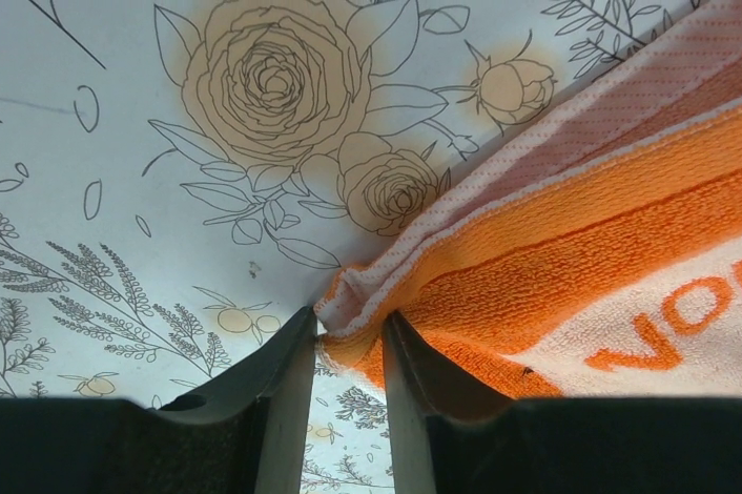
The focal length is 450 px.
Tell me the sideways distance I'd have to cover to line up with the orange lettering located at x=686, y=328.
11.9 cm right
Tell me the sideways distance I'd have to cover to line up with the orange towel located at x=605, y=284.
7.9 cm right
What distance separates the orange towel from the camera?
13.8 cm
